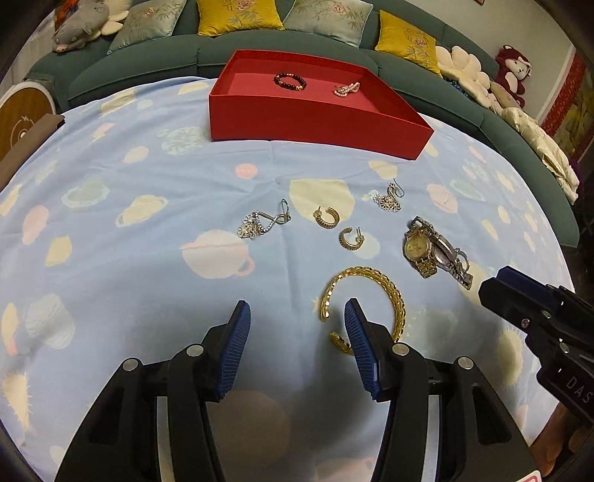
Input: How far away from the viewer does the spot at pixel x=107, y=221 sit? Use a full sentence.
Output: In camera coordinates, the spot at pixel x=107, y=221 has a depth of 135 mm.
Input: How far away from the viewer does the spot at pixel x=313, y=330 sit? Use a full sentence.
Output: In camera coordinates, the spot at pixel x=313, y=330 has a depth of 127 mm.
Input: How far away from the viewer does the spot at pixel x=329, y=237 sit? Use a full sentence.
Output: In camera coordinates, the spot at pixel x=329, y=237 has a depth of 162 mm.
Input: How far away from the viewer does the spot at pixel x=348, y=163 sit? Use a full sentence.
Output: In camera coordinates, the spot at pixel x=348, y=163 has a depth of 210 mm.
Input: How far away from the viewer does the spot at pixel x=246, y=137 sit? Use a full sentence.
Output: In camera coordinates, the spot at pixel x=246, y=137 has a depth of 202 mm.
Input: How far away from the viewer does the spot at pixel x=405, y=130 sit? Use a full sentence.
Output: In camera coordinates, the spot at pixel x=405, y=130 has a depth of 205 mm.
